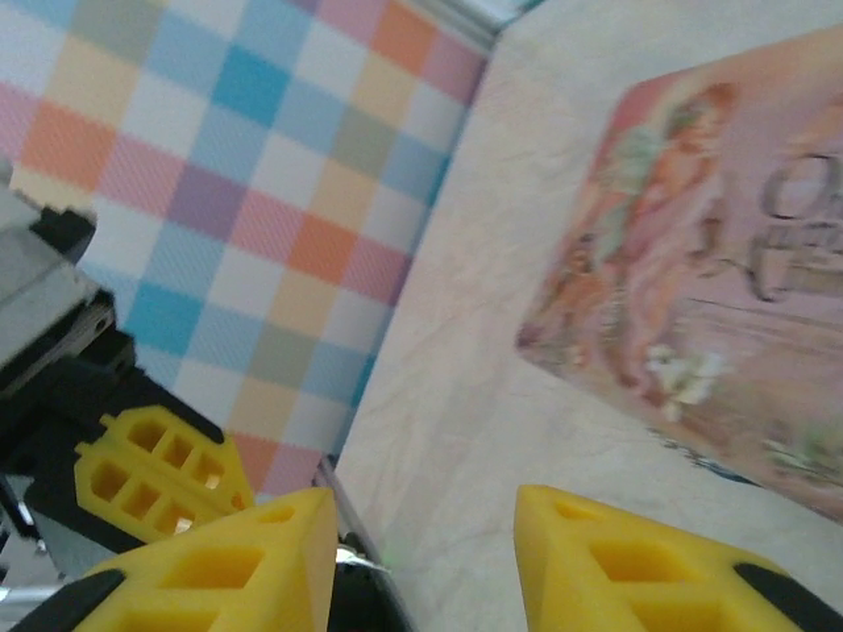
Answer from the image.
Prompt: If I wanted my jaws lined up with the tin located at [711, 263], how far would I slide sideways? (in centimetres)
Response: 12.6 centimetres to the right

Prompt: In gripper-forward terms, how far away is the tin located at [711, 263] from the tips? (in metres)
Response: Around 0.142 metres

